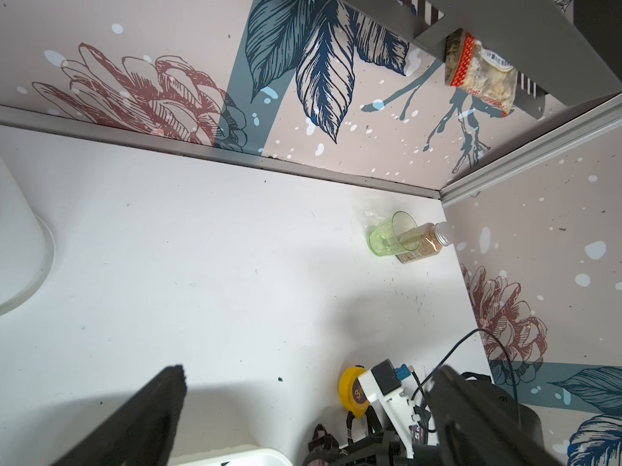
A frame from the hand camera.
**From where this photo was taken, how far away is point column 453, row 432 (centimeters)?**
8.5 cm

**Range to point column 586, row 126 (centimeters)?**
52.8 cm

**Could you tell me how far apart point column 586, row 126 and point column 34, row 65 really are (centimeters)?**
89.6 cm

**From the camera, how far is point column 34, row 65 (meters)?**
0.282 m

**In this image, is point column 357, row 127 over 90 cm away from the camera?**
nope

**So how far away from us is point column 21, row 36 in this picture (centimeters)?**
25.7 cm

